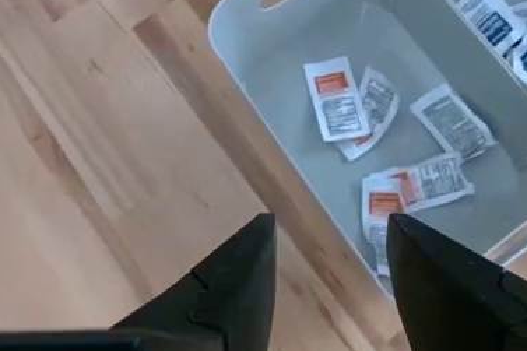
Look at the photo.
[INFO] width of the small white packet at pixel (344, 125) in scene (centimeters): 3.2
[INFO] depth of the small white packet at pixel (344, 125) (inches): 11.9
